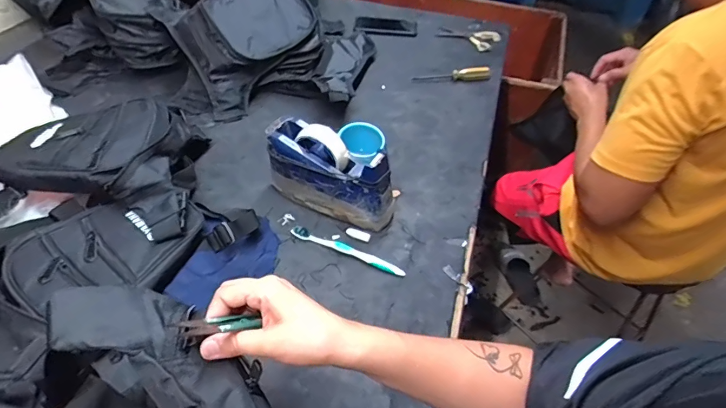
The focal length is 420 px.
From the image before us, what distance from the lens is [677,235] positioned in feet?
2.426

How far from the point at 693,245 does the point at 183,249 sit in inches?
33.95

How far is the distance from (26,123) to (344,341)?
74.8 cm

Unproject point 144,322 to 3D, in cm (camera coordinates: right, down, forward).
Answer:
(-17.0, 9.2, 32.6)

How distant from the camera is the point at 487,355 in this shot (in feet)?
1.232

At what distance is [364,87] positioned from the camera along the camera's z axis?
0.906 m

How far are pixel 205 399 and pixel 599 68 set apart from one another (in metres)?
1.078

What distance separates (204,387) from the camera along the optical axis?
12.49 inches

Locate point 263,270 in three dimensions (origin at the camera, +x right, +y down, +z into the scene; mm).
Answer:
(-138, 93, 582)

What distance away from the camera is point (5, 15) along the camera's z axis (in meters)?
1.052

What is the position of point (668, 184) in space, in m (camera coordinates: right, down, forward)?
(0.499, -0.031, 0.683)

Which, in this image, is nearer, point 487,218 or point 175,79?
point 175,79

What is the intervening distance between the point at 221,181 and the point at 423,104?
44.2 cm

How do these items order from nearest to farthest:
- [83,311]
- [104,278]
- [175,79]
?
[83,311] < [104,278] < [175,79]

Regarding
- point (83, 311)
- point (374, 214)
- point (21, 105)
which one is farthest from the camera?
point (21, 105)

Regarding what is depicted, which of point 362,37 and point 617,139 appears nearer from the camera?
point 617,139

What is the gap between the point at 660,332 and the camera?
149.4 centimetres

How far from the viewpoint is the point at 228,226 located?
22.96 inches

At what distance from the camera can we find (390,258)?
603 mm

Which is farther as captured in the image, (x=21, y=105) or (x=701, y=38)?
(x=21, y=105)

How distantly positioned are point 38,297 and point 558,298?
1.601 meters

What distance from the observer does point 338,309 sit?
0.553 m

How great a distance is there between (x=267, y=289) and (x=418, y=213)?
386 millimetres
